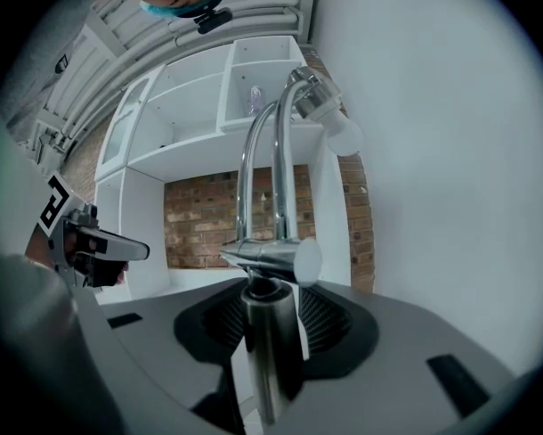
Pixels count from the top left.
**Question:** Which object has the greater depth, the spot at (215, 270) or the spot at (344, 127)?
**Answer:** the spot at (215, 270)

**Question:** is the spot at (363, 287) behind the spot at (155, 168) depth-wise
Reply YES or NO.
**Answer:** YES

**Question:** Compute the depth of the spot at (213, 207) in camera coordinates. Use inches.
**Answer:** 24.2 in

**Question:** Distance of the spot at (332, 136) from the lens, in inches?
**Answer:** 5.7 in

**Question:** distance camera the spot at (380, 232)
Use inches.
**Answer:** 20.3 in

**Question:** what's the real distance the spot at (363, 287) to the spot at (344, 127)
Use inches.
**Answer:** 29.2 in

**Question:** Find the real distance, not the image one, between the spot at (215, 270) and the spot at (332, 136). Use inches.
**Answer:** 23.7 in

